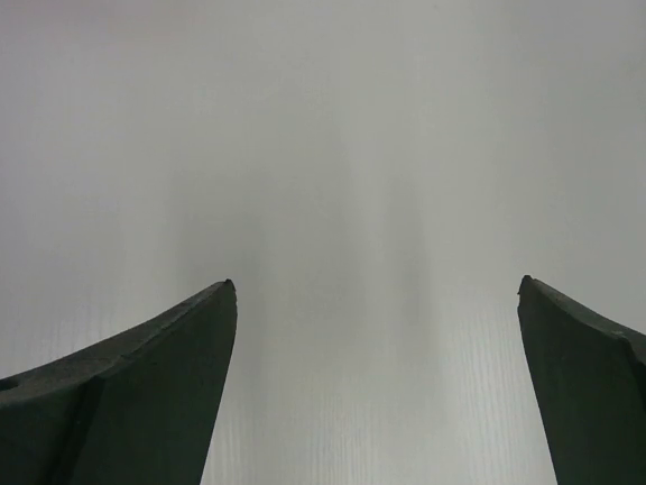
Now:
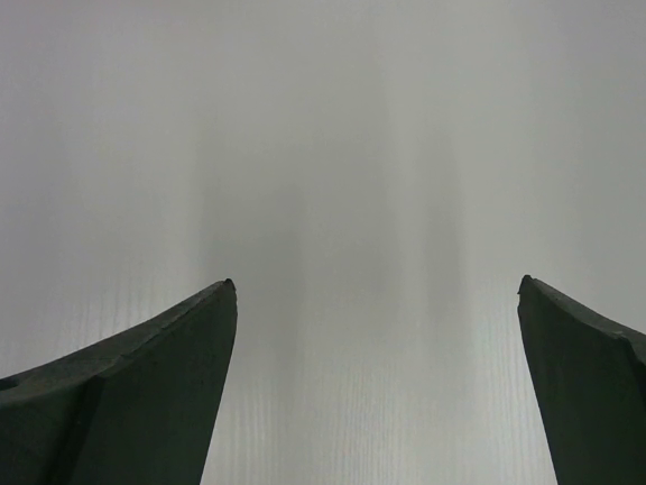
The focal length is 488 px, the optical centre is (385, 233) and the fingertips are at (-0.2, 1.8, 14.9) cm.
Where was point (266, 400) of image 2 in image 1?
[240, 406]
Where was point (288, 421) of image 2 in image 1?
[263, 426]
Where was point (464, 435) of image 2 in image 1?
[436, 434]
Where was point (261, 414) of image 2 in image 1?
[236, 420]
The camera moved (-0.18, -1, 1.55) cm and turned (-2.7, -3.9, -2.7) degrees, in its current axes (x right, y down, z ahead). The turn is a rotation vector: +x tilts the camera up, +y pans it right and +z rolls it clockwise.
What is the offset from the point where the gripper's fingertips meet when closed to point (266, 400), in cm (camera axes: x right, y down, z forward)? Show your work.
In image 1: (240, 406)
Lens distortion: small
With the camera's turn undone = (240, 406) rotated by (2.7, 3.9, 2.7) degrees = (270, 372)
Parallax in y = 372 − 400 = -28 px
Pixels from centre = 372 − 233 = 139 px
Depth = (focal length × move down − pixels from centre × move ahead) / parallax = (488 × (-1) − 139 × 1.55) / (-28) = (-488 − 215.45) / (-28) = -703.45 / (-28) = 25.1 cm
Right of the camera = (x − centre x) × depth / focal length = (266 − 385) × 25.1 / 488 = -6.1 cm
Down from the camera = (y − centre y) × depth / focal length = (400 − 233) × 25.1 / 488 = 8.6 cm
From the fingertips = (right, down, depth) − fingertips = (-6.1, 8.6, 25.1) − (-0.2, 1.8, 14.9) = (-5.9, 6.8, 10.2) cm
Would closing now pinch that exact spot? no
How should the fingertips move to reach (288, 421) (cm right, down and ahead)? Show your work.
In image 1: (263, 426)
Lens distortion: small
With the camera's turn undone = (263, 426) rotated by (2.7, 3.9, 2.7) degrees = (291, 392)
Parallax in y = 392 − 421 = -29 px
Pixels from centre = 392 − 233 = 159 px
Depth = (focal length × move down − pixels from centre × move ahead) / parallax = (488 × (-1) − 159 × 1.55) / (-29) = (-488 − 246.45) / (-29) = -734.45 / (-29) = 25.3 cm
Right of the camera = (x − centre x) × depth / focal length = (288 − 385) × 25.3 / 488 = -5.0 cm
Down from the camera = (y − centre y) × depth / focal length = (421 − 233) × 25.3 / 488 = 9.7 cm
From the fingertips = (right, down, depth) − fingertips = (-5.0, 9.7, 25.3) − (-0.2, 1.8, 14.9) = (-4.8, 7.9, 10.4) cm
Would closing now pinch that exact spot? no
